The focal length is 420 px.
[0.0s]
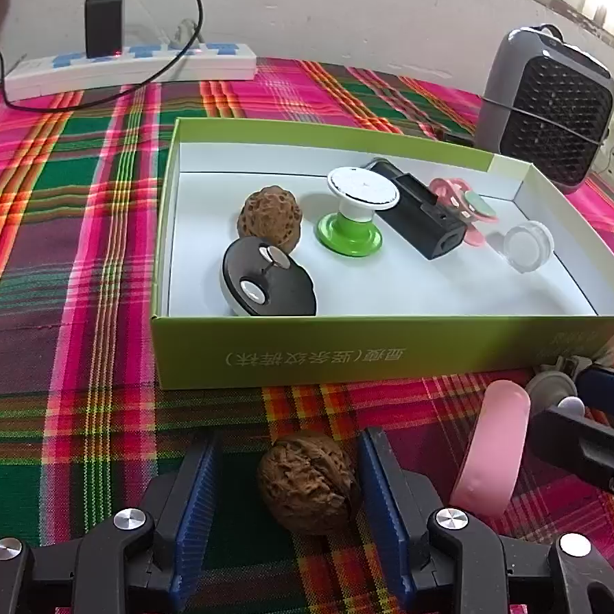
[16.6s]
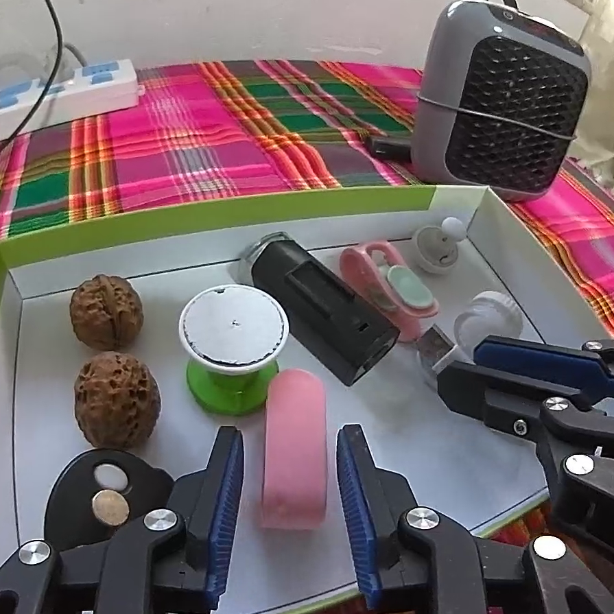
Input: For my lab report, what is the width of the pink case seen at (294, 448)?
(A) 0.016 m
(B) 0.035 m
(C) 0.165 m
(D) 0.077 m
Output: (A)
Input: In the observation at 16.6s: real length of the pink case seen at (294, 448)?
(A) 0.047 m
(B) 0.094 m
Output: (A)
